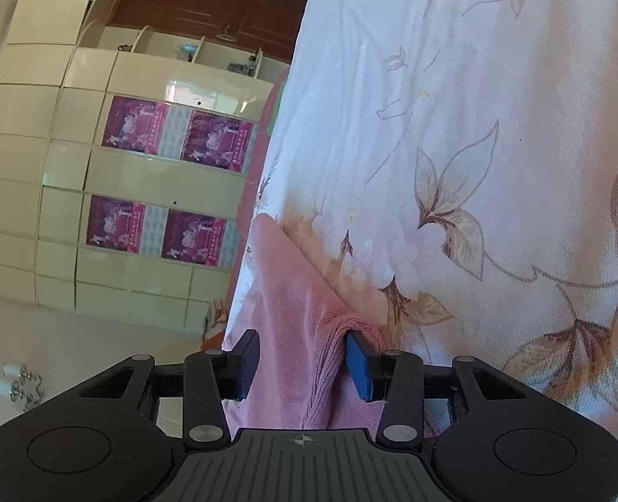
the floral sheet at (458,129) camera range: 12.2 cm
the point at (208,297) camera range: 248.4 cm
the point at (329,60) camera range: 27.0 cm
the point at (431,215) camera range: 13.5 cm
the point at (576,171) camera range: 7.2 cm
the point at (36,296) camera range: 195.2 cm
